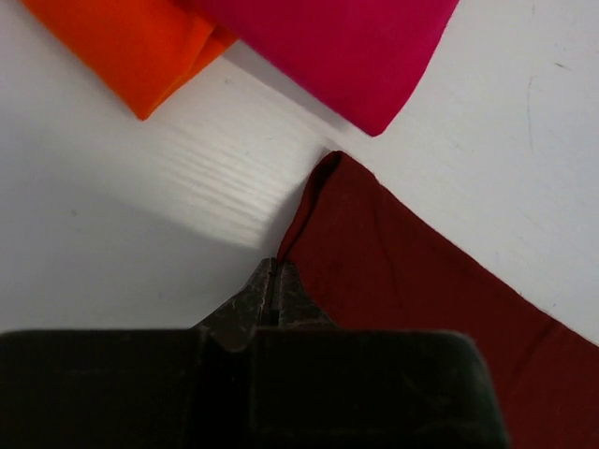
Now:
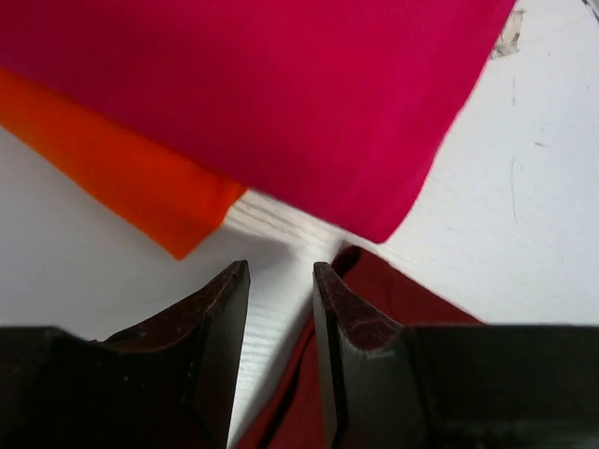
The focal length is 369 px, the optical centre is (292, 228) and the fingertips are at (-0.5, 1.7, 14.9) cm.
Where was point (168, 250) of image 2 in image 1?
[129, 105]
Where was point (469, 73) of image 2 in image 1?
out of view
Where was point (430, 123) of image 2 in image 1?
out of view
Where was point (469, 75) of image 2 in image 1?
out of view
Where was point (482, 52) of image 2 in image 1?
out of view
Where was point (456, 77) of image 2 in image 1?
out of view
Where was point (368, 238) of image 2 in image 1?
[359, 127]
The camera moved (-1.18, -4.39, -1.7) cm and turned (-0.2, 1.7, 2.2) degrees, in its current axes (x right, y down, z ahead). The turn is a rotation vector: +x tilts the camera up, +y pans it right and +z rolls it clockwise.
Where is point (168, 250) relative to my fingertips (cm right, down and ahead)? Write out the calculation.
Match in image 1: (129, 105)
Lens distortion: small
Without the rotation = (129, 105) rotated by (0.2, -1.7, -2.2) degrees = (111, 109)
Shift in y = 109 - 250 = -141 px
Pixels from centre = 109 - 228 = -119 px
Depth = (focal length × move down - pixels from centre × move ahead) / shift = (369 × (-4.39) - (-119) × (-1.7)) / (-141) = (-1619.91 - 202.3) / (-141) = -1822.21 / (-141) = 12.9 cm
Right of the camera = (x - centre x) × depth / focal length = (168 - 292) × 12.9 / 369 = -4.3 cm
Down from the camera = (y - centre y) × depth / focal length = (250 - 228) × 12.9 / 369 = 0.8 cm
From the fingertips = (right, down, depth) - fingertips = (-4.3, 0.8, 12.9) - (-0.5, 1.7, 14.9) = (-3.8, -0.9, -2.0) cm
Between the fingers? no
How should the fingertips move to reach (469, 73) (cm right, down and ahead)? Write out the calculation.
Match in image 1: out of view, so can't triangulate
Depth ≈ 13.8 cm
Right of the camera = (x - centre x) × depth / focal length = (469 - 292) × 13.8 / 369 = 6.6 cm
Down from the camera = (y - centre y) × depth / focal length = (73 - 228) × 13.8 / 369 = -5.8 cm
From the fingertips = (right, down, depth) - fingertips = (6.6, -5.8, 13.8) - (-0.5, 1.7, 14.9) = (7.1, -7.5, -1.1) cm
Between the fingers? no
